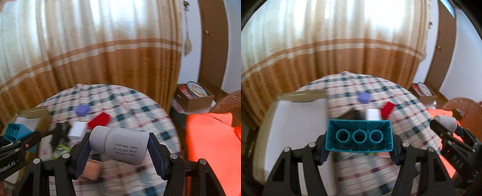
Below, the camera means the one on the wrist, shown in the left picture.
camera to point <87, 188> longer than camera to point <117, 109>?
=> no
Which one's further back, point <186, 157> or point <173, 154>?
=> point <186, 157>
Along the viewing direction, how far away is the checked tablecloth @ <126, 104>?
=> ~0.333 metres
